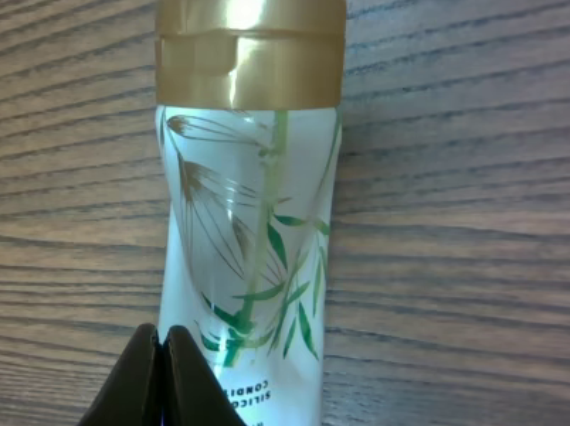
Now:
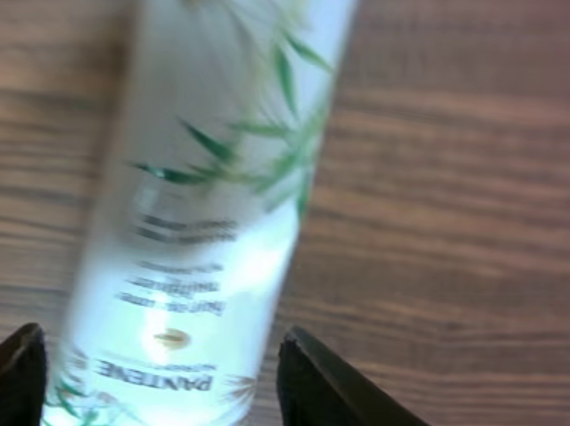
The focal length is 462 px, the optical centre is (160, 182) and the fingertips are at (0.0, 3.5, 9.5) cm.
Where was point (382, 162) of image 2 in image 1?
[416, 280]
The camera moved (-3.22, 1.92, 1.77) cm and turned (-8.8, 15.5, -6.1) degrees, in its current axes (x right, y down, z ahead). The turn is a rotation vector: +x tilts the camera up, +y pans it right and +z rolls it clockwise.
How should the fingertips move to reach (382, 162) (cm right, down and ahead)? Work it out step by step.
In image 1: (416, 280)
Lens distortion: small
Corrected for the turn = (416, 280) rotated by (8.8, -15.5, 6.1) degrees = (261, 219)
Shift in x = 261 - 382 = -121 px
Pixels from centre = 261 - 160 = 101 px
Depth = (focal length * move right - pixels from centre * move ahead) / shift = (462 * (-3.22) - 101 * 1.77) / (-121) = (-1487.64 - 178.77) / (-121) = -1666.41 / (-121) = 13.8 cm
Right of the camera = (x - centre x) * depth / focal length = (382 - 160) * 13.8 / 462 = 6.6 cm
Down from the camera = (y - centre y) * depth / focal length = (162 - 182) * 13.8 / 462 = -0.6 cm
From the fingertips = (right, down, depth) - fingertips = (6.6, -0.6, 13.8) - (0.0, 3.5, 9.5) = (6.6, -4.1, 4.3) cm
Is that point where the fingertips would close? no
